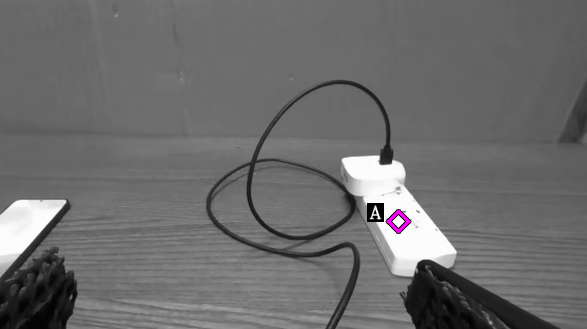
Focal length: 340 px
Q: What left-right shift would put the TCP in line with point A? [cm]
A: Approximately 15.7 cm to the right.
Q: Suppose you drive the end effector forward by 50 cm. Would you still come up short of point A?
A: nope
